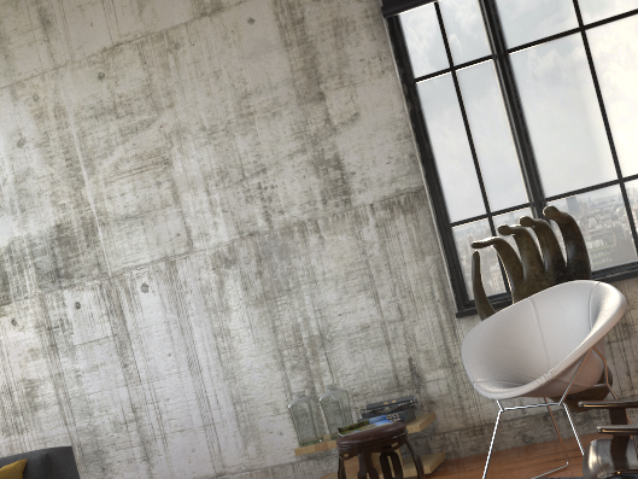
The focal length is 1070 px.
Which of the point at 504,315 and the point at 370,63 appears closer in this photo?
the point at 504,315

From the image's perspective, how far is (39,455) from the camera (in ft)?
18.3

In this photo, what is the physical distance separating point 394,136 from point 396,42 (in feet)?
2.17

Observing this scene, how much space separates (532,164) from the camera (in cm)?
724

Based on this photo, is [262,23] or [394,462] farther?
[262,23]

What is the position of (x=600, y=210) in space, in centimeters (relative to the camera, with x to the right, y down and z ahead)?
(186, -19, 711)

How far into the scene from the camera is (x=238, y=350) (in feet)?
25.7

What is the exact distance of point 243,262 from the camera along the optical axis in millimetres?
7810

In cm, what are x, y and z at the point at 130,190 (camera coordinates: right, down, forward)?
(-142, -37, 809)

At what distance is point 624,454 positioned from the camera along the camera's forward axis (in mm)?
4211

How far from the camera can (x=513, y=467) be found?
6490mm

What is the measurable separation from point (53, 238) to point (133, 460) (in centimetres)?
183

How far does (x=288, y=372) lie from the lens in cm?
771

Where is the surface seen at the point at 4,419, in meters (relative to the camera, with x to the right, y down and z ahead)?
(-2.52, 1.44, 8.48)

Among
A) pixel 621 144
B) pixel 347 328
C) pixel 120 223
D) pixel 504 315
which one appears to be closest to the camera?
pixel 504 315

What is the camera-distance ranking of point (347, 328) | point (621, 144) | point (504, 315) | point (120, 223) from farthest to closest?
1. point (120, 223)
2. point (347, 328)
3. point (621, 144)
4. point (504, 315)

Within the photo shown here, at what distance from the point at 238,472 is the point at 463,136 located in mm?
2936

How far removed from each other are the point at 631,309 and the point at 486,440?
1310mm

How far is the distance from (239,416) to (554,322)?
110 inches

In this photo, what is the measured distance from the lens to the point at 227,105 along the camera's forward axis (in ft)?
25.7

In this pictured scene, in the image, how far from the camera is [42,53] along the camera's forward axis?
27.3 ft

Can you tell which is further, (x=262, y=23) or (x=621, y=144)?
(x=262, y=23)

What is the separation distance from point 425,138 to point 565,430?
220cm
